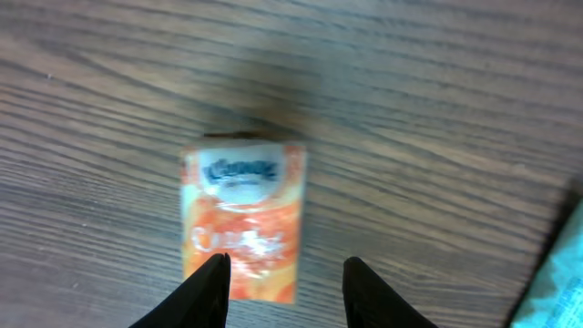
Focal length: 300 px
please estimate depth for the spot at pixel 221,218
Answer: The depth is 124mm.
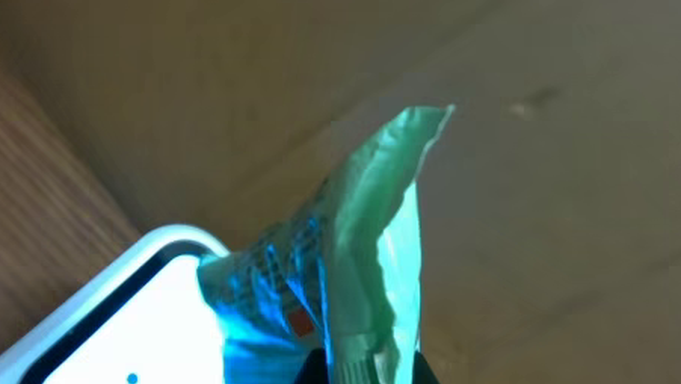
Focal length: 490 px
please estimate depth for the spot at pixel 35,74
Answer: The depth is 294mm.
